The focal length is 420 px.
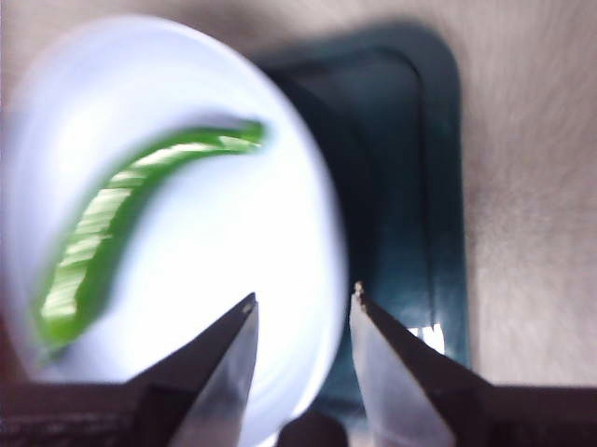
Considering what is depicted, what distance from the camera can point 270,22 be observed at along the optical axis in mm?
181

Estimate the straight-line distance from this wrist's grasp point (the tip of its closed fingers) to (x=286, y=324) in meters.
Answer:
0.065

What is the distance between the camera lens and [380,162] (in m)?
0.166

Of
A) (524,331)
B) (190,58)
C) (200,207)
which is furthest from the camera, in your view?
(200,207)

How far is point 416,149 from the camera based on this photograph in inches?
6.27

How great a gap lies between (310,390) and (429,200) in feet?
0.284

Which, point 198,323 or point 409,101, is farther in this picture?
point 198,323

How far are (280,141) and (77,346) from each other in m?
0.166

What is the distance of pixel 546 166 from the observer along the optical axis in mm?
145

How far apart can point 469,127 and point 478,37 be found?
0.031 meters

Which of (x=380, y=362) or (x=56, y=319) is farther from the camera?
(x=56, y=319)

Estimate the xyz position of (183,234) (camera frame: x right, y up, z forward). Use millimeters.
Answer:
(-61, -6, 209)

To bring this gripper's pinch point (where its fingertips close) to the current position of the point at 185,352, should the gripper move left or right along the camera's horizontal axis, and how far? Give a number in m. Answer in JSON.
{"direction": "left", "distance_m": 0.027}

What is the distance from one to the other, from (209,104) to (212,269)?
0.254 feet

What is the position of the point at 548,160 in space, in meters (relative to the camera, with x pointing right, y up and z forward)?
(0.083, 0.021, 0.144)

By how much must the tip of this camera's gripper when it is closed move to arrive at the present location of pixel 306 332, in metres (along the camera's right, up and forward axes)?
(-0.001, -0.018, 0.057)

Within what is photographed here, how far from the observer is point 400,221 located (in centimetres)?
16.4

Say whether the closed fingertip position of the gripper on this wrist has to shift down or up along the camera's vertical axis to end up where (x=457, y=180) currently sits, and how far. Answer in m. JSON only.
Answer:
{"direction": "up", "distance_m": 0.045}

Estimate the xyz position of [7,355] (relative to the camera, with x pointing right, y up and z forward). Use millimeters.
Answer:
(-206, -92, 291)

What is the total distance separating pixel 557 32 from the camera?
13.8 centimetres

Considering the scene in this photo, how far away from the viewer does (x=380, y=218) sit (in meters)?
0.168

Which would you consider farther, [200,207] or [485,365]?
[200,207]

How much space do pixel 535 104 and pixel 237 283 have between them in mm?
141

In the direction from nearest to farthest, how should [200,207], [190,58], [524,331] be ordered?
[524,331], [190,58], [200,207]

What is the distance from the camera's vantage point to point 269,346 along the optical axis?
0.191 meters

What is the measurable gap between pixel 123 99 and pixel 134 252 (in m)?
0.079

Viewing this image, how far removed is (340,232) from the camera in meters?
0.177
